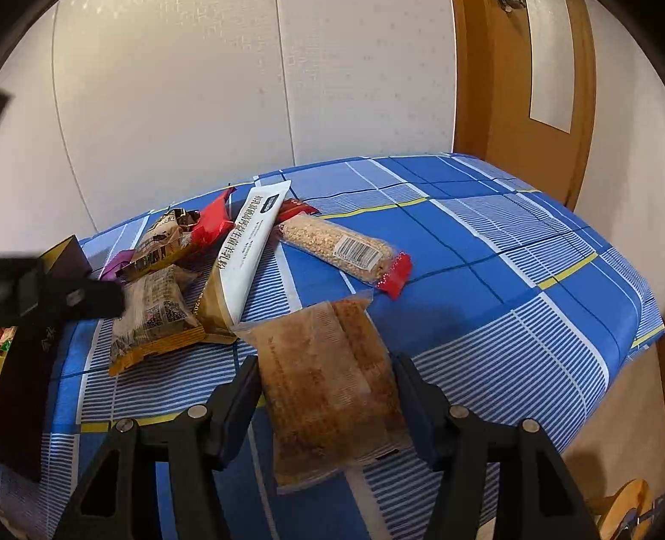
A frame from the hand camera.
Q: Tell me which of pixel (328, 137) and pixel (141, 408) sits nearer to the lens. Use a full sentence.
A: Checking pixel (328, 137) against pixel (141, 408), the one with less depth is pixel (141, 408).
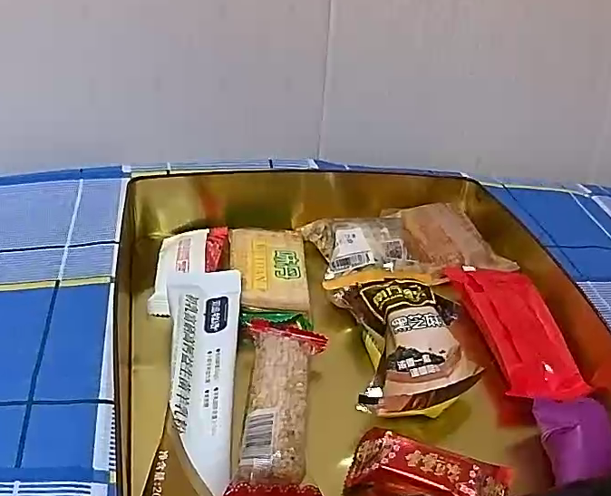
Q: Tell me which of pixel (445, 453) and pixel (597, 340) sits nearer to the lens. Use a full sentence.
A: Checking pixel (445, 453) against pixel (597, 340), the one with less depth is pixel (445, 453).
